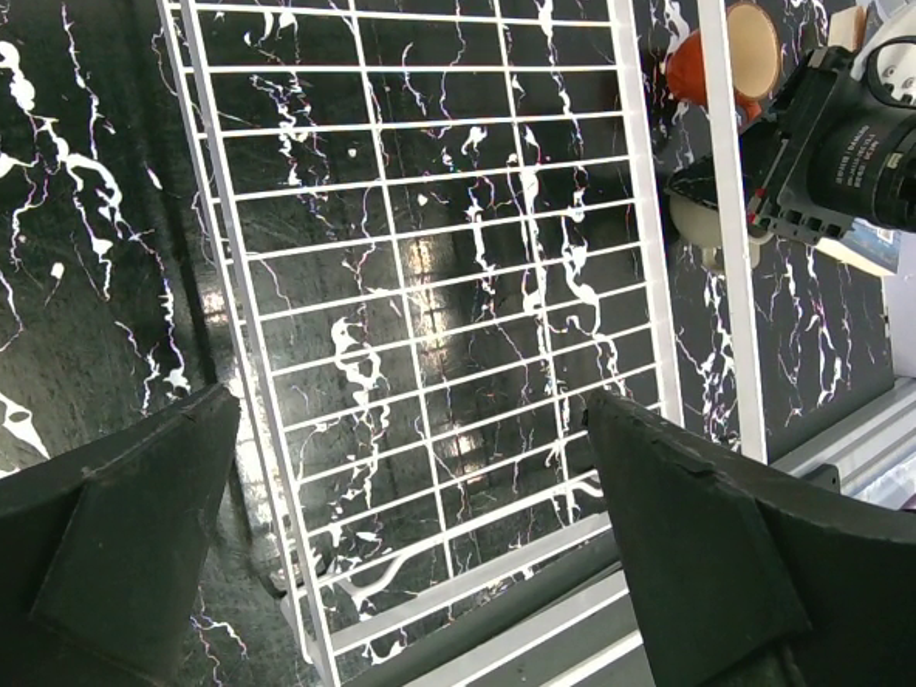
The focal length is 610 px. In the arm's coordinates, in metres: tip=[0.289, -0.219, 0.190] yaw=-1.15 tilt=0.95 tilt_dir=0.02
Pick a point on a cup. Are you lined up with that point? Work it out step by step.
Cup: at (755, 51)
Where the gripper would land if lowered vertically: (247, 352)
Gap right in the image ≈ 0.323 m
Gap up in the image ≈ 0.203 m
Image right, in the arm's axes = (cos(yaw), sin(yaw)) = (cos(-1.15), sin(-1.15)) = (0.408, -0.913)
Image up, in the arm's axes = (-sin(yaw), cos(yaw)) = (0.913, 0.408)
Move = gap right × image right + gap up × image up = 0.323 × (0.408, -0.913) + 0.203 × (0.913, 0.408) = (0.317, -0.212) m
Target = tip + move = (0.289, -0.219) + (0.317, -0.212) = (0.606, -0.431) m
Length of the move = √(0.317² + (-0.212)²) = 0.381 m
Lined up (within 0.02 m)? 0.381 ≥ 0.02, so no
